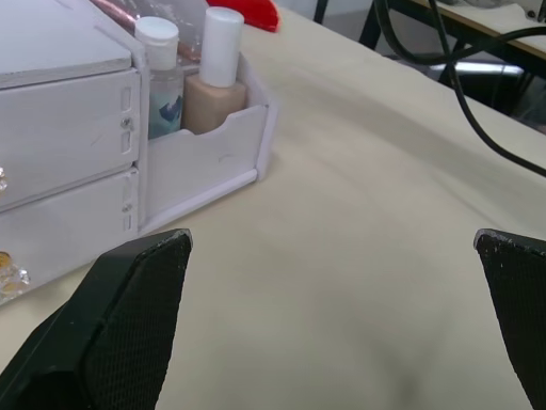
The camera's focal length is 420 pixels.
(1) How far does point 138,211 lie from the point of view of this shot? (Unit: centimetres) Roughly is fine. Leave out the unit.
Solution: 25
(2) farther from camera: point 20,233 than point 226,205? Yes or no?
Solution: no
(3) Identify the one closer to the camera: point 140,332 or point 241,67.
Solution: point 140,332
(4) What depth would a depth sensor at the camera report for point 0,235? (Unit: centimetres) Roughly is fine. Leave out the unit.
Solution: 19
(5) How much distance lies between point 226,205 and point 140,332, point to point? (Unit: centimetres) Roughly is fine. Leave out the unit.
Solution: 25
